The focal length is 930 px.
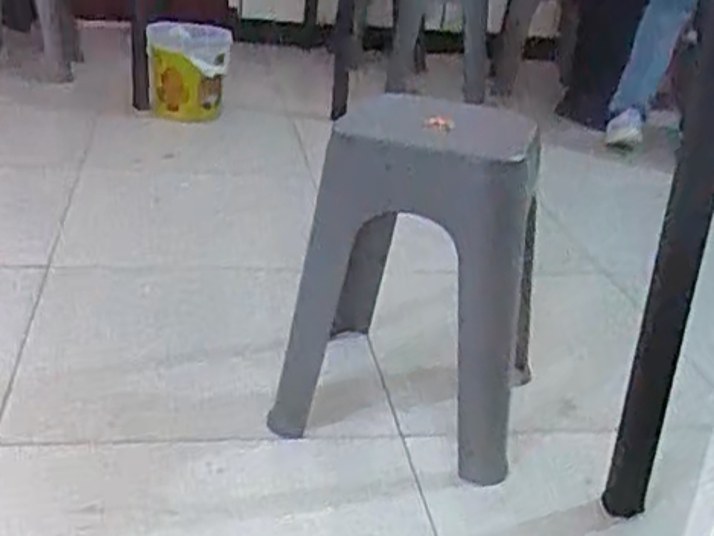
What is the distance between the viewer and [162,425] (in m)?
1.496

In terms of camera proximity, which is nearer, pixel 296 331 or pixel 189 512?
pixel 189 512

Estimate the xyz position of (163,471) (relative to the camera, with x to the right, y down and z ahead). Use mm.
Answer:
(-265, 278, 1283)

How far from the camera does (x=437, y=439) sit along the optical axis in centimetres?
143.6

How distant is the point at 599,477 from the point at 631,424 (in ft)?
0.514

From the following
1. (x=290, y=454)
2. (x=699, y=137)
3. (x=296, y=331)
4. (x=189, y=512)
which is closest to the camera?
(x=699, y=137)

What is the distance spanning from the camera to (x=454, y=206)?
1.563 m

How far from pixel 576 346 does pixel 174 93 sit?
56.75 inches

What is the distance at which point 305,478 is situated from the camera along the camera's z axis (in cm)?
131.3

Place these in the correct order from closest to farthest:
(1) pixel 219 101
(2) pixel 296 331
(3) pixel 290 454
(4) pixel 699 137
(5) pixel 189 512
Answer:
(4) pixel 699 137 → (5) pixel 189 512 → (3) pixel 290 454 → (2) pixel 296 331 → (1) pixel 219 101

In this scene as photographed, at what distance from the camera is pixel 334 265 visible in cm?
145.5

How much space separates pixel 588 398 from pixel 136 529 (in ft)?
2.631

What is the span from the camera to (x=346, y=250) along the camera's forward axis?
1446 millimetres

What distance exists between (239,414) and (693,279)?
2.287ft

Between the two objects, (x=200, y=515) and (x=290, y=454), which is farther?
(x=290, y=454)

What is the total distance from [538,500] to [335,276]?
45.9 cm

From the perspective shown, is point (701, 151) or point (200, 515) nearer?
point (701, 151)

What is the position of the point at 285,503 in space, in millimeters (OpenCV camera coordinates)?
(-97, 320, 1271)

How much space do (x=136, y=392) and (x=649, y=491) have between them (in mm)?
811

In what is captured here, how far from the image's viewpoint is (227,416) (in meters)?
1.445

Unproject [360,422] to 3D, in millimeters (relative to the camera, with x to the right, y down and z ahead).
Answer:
(5, 241, 1454)

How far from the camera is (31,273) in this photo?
179.1 cm

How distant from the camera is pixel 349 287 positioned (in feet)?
5.178
